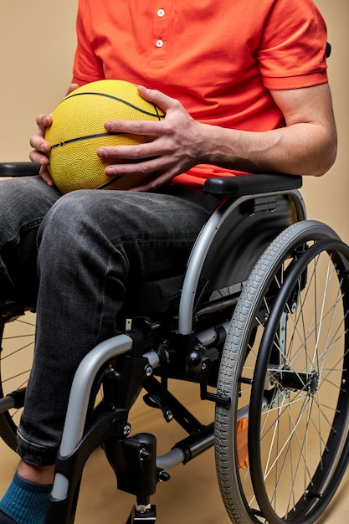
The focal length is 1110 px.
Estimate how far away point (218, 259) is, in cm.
209.0
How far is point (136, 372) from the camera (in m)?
1.867
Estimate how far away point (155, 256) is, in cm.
197.1
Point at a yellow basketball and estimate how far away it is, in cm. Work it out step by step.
Location: (93, 135)
Endpoints: (59, 190), (127, 82)
Apparent span = √((127 - 59)² + (190 - 82)²) = 128 px
Real span ≈ 23.5 cm
Depth = focal length × real span / apparent span = 1110 × 23.5 / 128 = 203.8 cm
